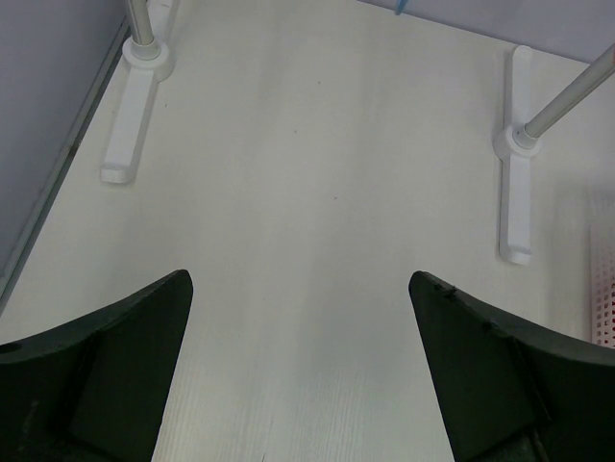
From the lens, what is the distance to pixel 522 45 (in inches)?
24.53

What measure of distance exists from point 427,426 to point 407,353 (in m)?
0.08

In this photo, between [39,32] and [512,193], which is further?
[512,193]

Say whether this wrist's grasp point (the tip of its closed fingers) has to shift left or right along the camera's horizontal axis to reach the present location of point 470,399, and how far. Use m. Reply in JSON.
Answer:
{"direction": "right", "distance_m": 0.046}

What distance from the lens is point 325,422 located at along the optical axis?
38.1cm

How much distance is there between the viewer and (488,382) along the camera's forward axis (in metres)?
0.09

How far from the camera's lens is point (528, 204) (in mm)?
491

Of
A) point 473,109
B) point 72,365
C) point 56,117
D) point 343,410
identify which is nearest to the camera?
point 72,365

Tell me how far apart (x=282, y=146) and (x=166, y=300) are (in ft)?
1.25

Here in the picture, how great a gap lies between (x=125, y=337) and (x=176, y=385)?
0.31 metres

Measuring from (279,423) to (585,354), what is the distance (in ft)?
1.16

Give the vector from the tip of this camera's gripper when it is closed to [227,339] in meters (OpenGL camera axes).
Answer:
(-0.084, -0.091, -0.244)

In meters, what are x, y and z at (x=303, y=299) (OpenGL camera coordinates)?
(-0.007, -0.073, -0.420)

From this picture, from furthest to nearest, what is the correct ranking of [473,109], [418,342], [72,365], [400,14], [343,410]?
[400,14], [473,109], [418,342], [343,410], [72,365]

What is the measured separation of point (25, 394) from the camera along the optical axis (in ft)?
0.21

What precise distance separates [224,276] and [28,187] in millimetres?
256

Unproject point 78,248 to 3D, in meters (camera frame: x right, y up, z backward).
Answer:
(-0.249, -0.015, -0.401)

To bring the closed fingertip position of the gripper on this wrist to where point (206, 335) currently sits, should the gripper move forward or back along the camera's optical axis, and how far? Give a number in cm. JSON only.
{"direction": "forward", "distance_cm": 24.3}

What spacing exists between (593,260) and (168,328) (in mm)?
564

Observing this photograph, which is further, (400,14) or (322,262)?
(400,14)

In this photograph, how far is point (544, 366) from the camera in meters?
0.07

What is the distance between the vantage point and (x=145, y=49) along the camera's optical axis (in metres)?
0.45

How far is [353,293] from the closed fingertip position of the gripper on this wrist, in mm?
291

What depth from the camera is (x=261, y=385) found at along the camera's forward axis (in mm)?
384

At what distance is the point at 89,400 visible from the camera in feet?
0.27

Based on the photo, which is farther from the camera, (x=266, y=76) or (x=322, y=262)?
(x=266, y=76)

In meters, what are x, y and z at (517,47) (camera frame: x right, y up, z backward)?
(0.334, 0.299, -0.593)
